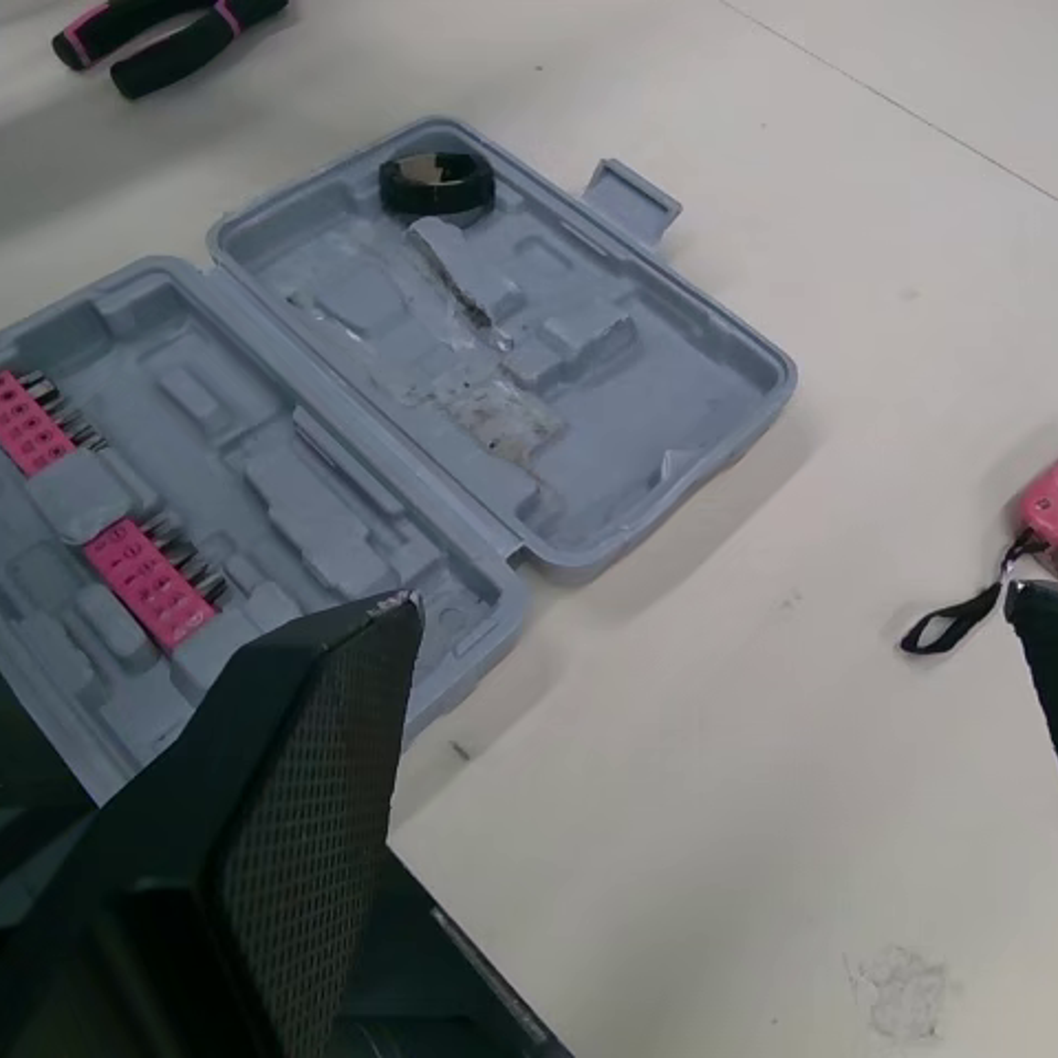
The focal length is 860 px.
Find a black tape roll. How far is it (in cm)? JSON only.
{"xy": [424, 186], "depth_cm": 33.9}
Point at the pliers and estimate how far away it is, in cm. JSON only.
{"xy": [184, 56], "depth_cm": 39.8}
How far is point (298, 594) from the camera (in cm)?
26.0
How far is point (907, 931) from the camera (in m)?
0.23
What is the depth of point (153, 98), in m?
0.40
